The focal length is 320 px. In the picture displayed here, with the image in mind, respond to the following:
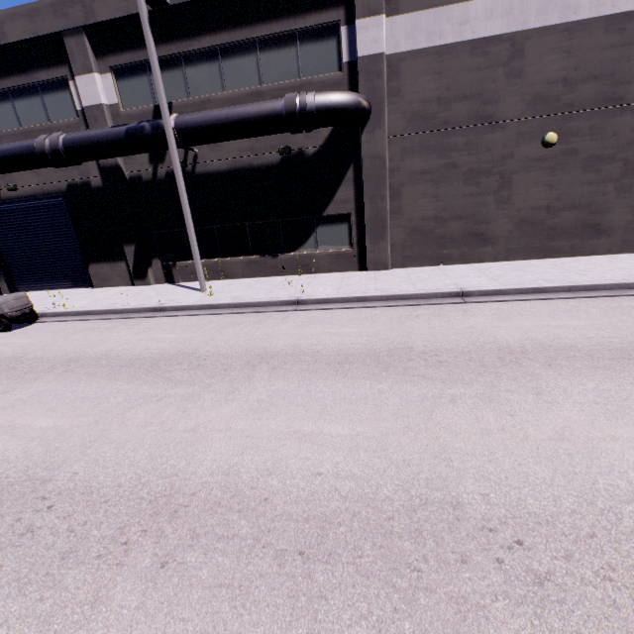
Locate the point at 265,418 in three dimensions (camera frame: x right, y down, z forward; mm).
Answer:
(-789, 1570, 4902)

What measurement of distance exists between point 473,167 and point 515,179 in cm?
160

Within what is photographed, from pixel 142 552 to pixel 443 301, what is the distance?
28.2 ft

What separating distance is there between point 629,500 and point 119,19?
60.7 feet

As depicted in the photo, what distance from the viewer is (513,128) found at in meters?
11.1

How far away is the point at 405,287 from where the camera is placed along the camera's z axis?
407 inches

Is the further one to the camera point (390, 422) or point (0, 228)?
point (0, 228)

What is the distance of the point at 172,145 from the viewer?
1098 centimetres

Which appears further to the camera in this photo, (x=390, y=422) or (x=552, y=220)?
(x=552, y=220)

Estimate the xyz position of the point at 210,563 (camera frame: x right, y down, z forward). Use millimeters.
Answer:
(-982, 2271, 2924)

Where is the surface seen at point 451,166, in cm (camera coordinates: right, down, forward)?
(499, -558, 1178)

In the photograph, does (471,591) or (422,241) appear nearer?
(471,591)

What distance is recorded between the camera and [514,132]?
11.1 meters

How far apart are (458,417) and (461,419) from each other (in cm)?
5

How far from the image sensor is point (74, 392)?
629 cm

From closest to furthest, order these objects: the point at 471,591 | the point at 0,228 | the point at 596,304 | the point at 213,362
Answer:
1. the point at 471,591
2. the point at 213,362
3. the point at 596,304
4. the point at 0,228

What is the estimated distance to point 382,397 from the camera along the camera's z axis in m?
5.12

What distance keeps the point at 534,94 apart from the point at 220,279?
45.1 ft

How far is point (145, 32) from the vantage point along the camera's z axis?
393 inches

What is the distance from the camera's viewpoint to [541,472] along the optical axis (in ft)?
11.5

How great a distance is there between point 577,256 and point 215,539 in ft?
48.9

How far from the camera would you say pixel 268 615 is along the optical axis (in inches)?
98.3

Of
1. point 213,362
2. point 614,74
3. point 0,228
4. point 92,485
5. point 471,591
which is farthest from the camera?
point 0,228
